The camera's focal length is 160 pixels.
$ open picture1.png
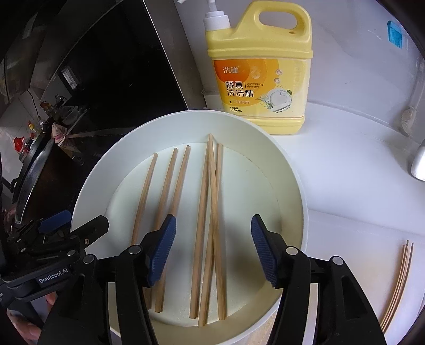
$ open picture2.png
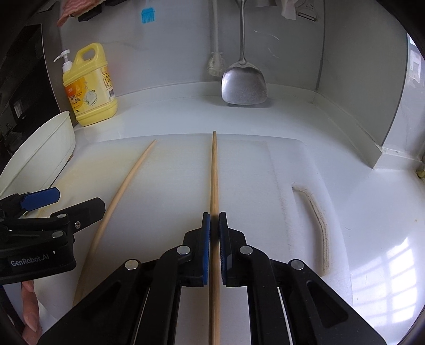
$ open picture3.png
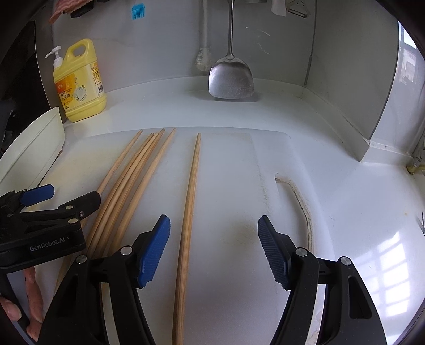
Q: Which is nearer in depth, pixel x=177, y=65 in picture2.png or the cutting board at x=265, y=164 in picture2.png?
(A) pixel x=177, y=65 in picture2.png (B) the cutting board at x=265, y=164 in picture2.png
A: (B) the cutting board at x=265, y=164 in picture2.png
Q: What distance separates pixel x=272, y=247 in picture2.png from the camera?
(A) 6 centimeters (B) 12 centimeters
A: (B) 12 centimeters
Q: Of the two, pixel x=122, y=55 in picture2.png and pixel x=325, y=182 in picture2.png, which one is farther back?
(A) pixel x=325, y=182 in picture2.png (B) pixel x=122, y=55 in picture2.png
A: (B) pixel x=122, y=55 in picture2.png
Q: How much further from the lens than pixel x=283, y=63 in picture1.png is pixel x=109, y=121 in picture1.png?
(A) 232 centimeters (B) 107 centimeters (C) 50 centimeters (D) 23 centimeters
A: (D) 23 centimeters
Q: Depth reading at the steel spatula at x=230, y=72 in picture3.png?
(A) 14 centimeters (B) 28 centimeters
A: (B) 28 centimeters
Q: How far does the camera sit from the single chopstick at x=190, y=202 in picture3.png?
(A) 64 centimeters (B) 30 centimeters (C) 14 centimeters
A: (C) 14 centimeters
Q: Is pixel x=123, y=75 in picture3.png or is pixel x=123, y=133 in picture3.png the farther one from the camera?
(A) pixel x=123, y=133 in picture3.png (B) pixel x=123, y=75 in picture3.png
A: (B) pixel x=123, y=75 in picture3.png
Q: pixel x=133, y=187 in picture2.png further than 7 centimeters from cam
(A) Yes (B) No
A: (A) Yes
